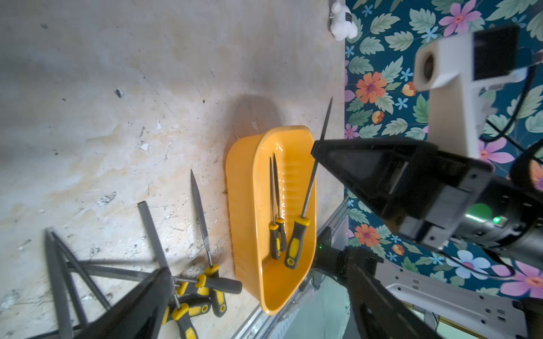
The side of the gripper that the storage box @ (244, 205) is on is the left.
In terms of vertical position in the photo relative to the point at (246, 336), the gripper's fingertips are further up.
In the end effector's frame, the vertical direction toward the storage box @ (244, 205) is down.
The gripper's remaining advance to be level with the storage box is 127 millimetres.
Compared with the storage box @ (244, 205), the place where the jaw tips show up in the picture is lower.
